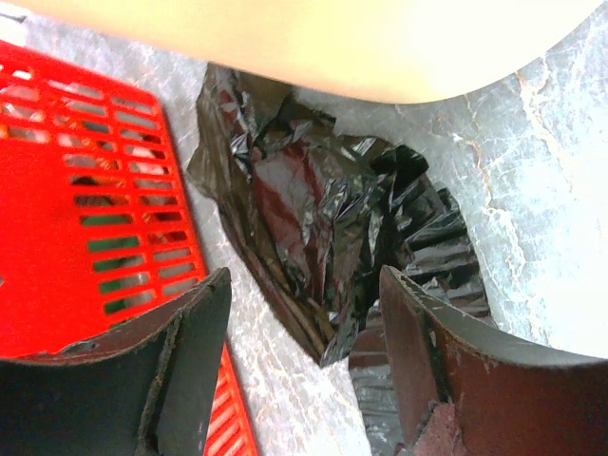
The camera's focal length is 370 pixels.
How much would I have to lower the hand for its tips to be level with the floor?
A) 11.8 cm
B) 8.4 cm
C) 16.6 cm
A
